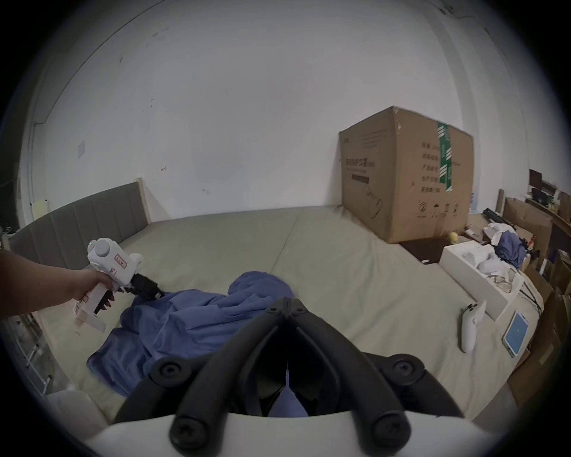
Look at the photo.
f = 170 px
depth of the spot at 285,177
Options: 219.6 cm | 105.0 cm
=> 105.0 cm
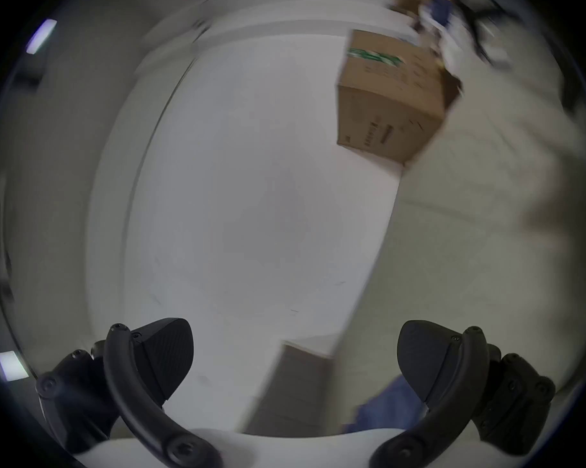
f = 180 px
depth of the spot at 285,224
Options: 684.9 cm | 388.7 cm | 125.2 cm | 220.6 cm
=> 125.2 cm
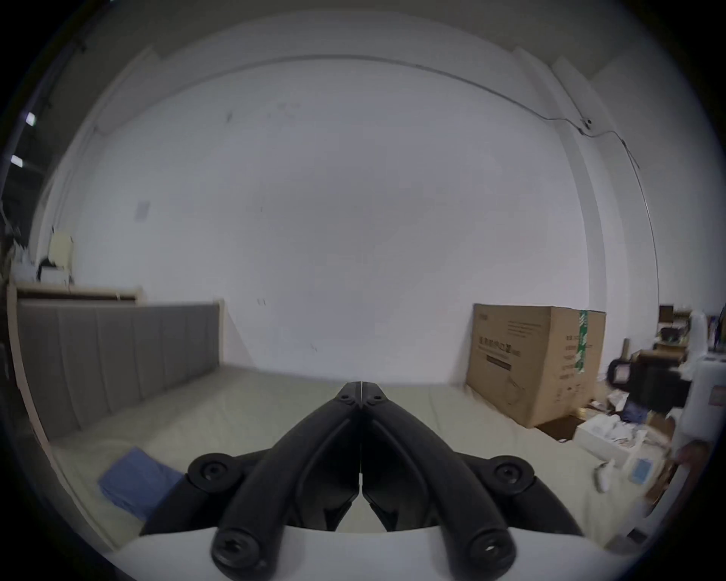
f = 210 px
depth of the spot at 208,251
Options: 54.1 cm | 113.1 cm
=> 113.1 cm
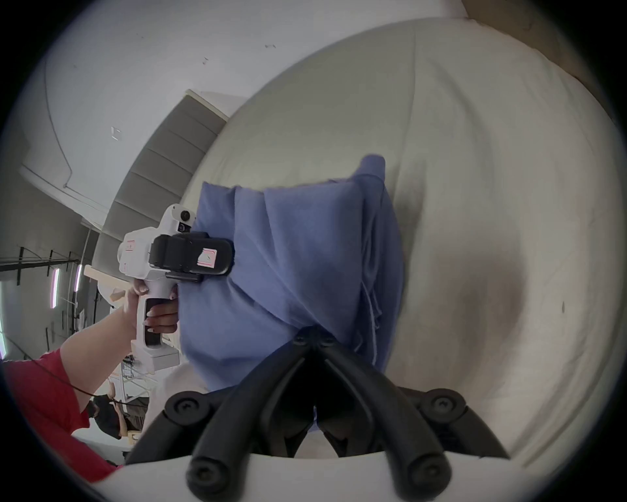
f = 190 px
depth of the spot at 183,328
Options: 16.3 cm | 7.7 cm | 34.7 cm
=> 16.3 cm
